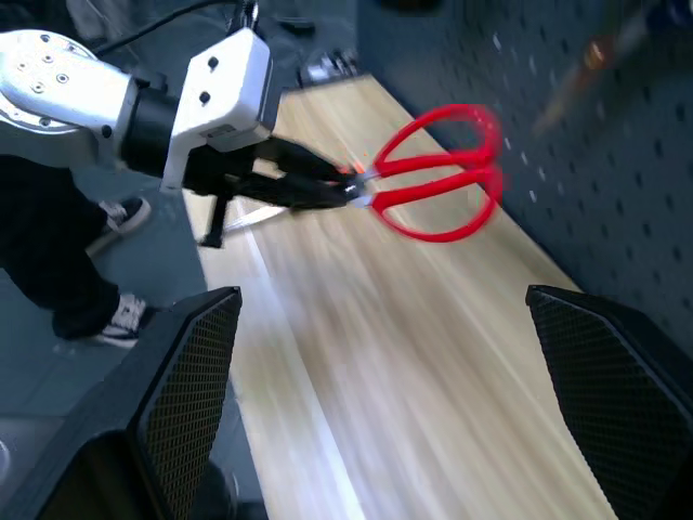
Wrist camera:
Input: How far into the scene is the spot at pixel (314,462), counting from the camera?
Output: 0.280 meters
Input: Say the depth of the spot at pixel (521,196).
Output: 0.390 meters
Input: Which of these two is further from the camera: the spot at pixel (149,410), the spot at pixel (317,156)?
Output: the spot at pixel (317,156)
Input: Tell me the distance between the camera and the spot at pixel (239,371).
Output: 0.324 meters
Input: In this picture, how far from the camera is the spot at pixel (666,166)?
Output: 0.247 meters
